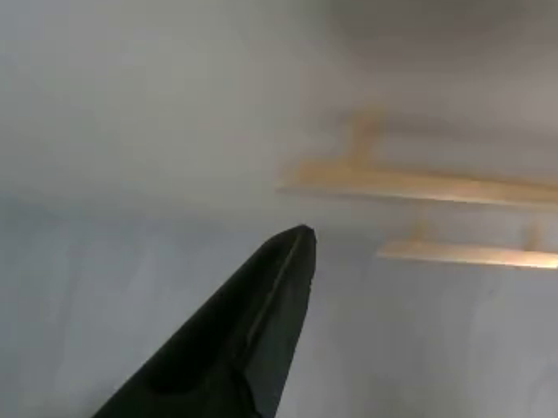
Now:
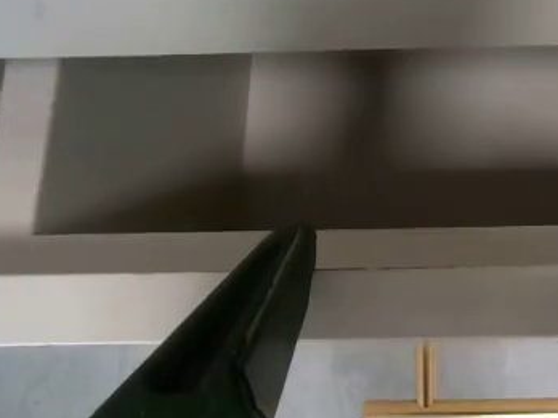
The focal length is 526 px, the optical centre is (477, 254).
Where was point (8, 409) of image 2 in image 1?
out of view
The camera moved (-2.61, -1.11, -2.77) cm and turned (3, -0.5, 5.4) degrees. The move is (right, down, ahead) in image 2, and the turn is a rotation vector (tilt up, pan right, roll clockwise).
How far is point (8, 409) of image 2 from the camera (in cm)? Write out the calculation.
In image 1: out of view, so can't triangulate
Depth by eye ≈ 64.4 cm
